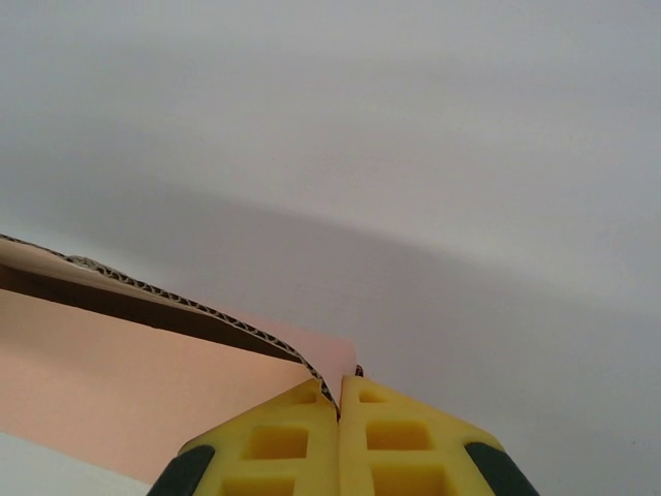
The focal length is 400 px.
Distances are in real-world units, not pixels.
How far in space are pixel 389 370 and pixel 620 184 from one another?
0.176 m

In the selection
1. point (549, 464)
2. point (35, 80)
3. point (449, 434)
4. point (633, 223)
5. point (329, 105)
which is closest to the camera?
point (449, 434)

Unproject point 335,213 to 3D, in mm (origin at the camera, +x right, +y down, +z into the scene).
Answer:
(1, -21, 250)

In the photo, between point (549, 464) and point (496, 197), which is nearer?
point (549, 464)

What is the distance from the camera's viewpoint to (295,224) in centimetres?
25.0

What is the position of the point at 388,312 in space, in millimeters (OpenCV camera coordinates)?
(30, 35, 215)

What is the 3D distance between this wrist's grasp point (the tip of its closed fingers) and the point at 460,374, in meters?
0.121

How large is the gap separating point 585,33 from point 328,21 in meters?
0.204

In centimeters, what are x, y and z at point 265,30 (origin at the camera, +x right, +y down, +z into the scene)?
(-5.9, -19.2, 35.6)

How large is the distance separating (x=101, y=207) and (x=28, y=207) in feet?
0.192

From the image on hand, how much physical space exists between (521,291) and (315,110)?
189 millimetres

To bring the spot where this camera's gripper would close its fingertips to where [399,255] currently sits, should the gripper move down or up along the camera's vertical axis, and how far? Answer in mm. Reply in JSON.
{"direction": "up", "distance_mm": 31}

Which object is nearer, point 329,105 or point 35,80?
point 329,105

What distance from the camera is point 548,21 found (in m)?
0.315

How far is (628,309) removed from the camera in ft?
0.656

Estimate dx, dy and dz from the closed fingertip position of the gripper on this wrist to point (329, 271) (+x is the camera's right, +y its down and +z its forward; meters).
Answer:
(-0.003, -0.022, 0.138)

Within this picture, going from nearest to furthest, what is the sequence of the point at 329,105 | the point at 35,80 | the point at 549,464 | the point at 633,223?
1. the point at 549,464
2. the point at 633,223
3. the point at 329,105
4. the point at 35,80

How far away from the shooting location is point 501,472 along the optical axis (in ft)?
0.186

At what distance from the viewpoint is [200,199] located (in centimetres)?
26.9

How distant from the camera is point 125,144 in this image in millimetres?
306

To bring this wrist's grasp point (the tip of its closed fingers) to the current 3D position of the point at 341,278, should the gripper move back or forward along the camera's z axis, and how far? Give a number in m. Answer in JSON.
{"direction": "forward", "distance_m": 0.135}

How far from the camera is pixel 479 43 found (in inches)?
12.28

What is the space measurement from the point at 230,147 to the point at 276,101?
5.3cm

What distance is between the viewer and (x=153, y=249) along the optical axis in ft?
0.833

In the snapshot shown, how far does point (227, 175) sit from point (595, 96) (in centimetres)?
25.6

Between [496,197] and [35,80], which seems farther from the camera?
[35,80]

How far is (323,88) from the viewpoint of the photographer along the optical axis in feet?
1.013
